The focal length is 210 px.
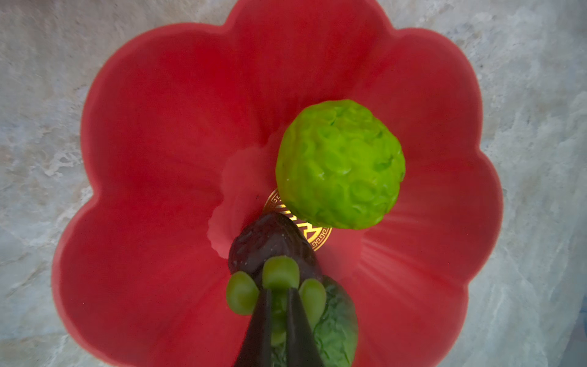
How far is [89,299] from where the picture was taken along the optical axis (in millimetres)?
98

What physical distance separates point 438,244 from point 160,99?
20.5 centimetres

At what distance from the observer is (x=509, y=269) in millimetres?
229

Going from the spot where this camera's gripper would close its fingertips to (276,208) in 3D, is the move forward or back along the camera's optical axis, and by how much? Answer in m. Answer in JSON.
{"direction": "forward", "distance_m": 0.064}

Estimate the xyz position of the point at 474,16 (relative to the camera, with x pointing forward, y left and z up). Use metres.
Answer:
(0.175, -0.164, 0.132)

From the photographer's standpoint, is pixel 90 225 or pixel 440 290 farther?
pixel 440 290

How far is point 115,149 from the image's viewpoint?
0.093 metres

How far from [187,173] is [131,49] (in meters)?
0.064

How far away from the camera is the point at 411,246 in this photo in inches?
6.61

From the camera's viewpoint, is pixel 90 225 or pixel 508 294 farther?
pixel 508 294

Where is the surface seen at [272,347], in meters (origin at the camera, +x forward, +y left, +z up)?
(0.065, 0.003, -0.049)

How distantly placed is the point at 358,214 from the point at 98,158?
12.0 cm

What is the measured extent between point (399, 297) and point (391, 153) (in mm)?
126

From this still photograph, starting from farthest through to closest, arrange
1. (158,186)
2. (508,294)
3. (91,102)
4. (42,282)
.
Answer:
(508,294) → (42,282) → (158,186) → (91,102)

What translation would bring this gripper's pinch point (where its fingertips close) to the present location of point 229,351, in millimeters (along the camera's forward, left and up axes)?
(45, 36, -56)

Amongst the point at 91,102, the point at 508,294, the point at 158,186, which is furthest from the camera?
the point at 508,294

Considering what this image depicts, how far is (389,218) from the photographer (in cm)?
17.6

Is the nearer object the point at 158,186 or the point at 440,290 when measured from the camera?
the point at 158,186

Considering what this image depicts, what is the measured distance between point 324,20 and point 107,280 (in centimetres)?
16.8

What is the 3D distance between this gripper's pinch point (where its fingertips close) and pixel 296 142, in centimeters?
7.3

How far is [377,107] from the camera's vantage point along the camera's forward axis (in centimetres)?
14.5

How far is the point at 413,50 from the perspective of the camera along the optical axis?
0.379 feet

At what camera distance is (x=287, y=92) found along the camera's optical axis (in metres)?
0.135

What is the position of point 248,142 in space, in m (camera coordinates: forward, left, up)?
(0.147, 0.024, 0.027)

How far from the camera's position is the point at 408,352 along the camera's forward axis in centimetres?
15.1

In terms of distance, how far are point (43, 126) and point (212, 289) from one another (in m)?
0.143

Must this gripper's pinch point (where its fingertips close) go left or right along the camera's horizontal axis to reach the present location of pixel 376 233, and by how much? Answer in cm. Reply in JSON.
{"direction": "right", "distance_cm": 8.3}
